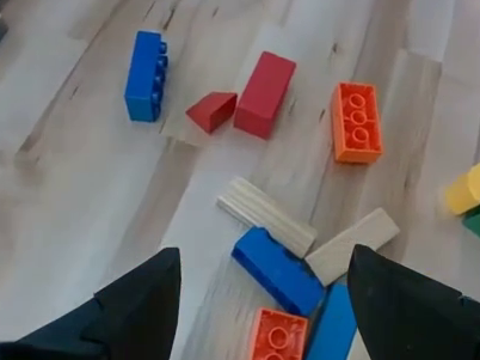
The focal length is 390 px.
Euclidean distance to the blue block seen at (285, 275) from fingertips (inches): 5.9
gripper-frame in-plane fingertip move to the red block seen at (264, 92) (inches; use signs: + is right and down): [0.7, -1.2]
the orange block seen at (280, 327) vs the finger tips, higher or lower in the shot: lower
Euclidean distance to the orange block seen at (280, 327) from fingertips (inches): 6.4
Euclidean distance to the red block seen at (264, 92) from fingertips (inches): 8.7
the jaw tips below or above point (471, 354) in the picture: above
